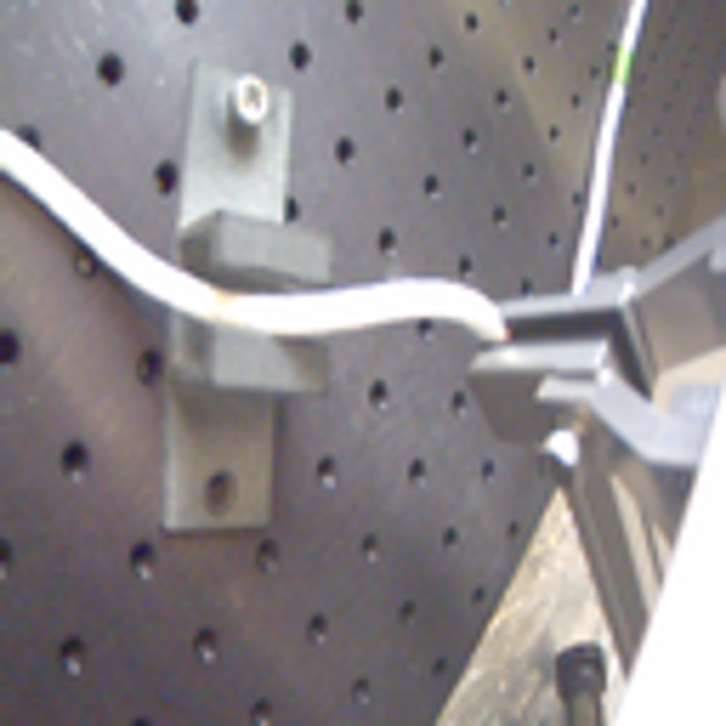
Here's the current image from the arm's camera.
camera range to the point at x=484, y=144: 21.4 centimetres
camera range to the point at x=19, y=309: 11.9 centimetres
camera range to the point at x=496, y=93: 22.3 centimetres
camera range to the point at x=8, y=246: 11.7 centimetres
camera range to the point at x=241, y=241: 12.2 centimetres
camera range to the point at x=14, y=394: 11.8 centimetres
